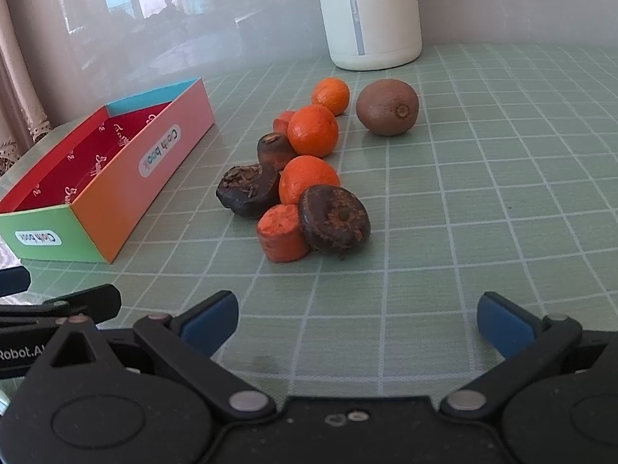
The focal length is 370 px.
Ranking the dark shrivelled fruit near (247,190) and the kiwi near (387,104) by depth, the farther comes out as the kiwi.
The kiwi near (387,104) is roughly 51 mm across.
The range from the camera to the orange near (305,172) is 216 mm.
